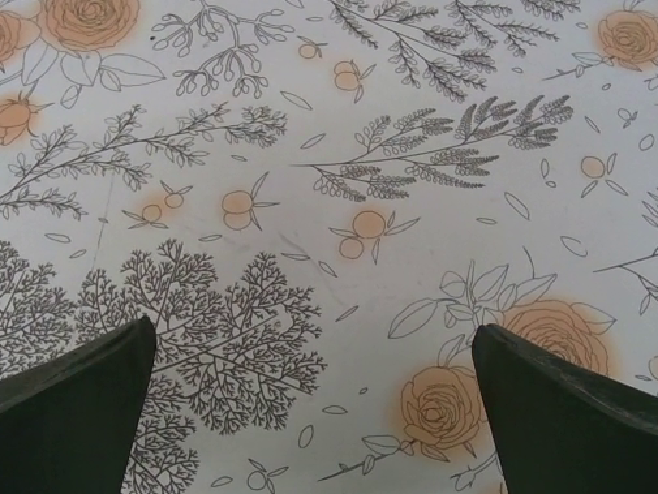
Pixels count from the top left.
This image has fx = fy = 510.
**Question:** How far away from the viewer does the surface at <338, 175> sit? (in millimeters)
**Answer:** 190 millimeters

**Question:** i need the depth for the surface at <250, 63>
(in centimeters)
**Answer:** 20.2 centimeters

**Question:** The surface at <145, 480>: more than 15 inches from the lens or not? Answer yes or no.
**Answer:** no

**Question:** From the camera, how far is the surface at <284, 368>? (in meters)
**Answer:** 0.167 meters

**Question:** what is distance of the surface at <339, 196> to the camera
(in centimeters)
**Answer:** 18.7 centimeters

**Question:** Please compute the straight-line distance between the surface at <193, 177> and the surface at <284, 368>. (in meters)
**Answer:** 0.076 meters

